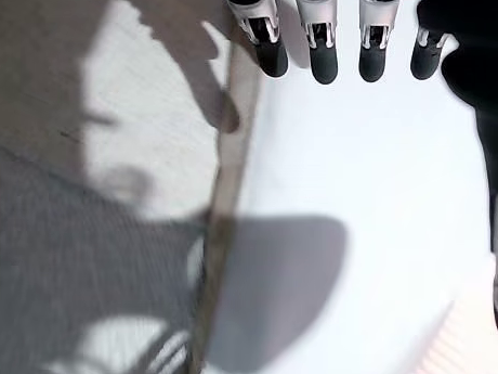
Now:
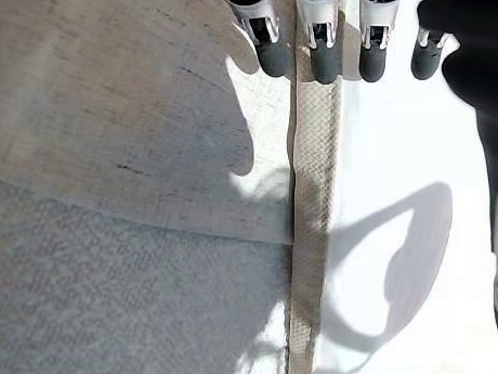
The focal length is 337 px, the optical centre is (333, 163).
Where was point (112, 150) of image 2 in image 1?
[60, 120]
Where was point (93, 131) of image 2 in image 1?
[48, 103]
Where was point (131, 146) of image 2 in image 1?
[76, 120]
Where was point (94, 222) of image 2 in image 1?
[34, 173]
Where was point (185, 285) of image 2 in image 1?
[100, 241]
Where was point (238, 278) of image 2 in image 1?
[150, 246]
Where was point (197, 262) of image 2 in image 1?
[114, 225]
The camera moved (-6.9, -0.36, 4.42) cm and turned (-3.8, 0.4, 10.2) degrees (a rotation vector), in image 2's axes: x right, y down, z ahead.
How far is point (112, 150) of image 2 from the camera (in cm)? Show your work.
Same point in image 1: (60, 120)
Lens distortion: small
Corrected for the turn = (60, 120) rotated by (3.8, -0.4, -10.2) degrees = (49, 147)
Parallax in x = 49 - 112 = -63 px
Pixels from centre = 49 - 333 = -284 px
Depth = (focal length * move right - pixels from centre * move ahead) / parallax = (337 * (-6.9) - (-284) * 4.42) / (-63) = (-2325.3 - (-1255.28)) / (-63) = -1070.02 / (-63) = 17.0 cm
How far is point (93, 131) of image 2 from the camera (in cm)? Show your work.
Same point in image 1: (48, 103)
Lens distortion: small
Corrected for the turn = (48, 103) rotated by (3.8, -0.4, -10.2) degrees = (33, 132)
Parallax in x = 33 - 93 = -60 px
Pixels from centre = 33 - 333 = -300 px
Depth = (focal length * move right - pixels from centre * move ahead) / parallax = (337 * (-6.9) - (-300) * 4.42) / (-60) = (-2325.3 - (-1326)) / (-60) = -999.3 / (-60) = 16.7 cm
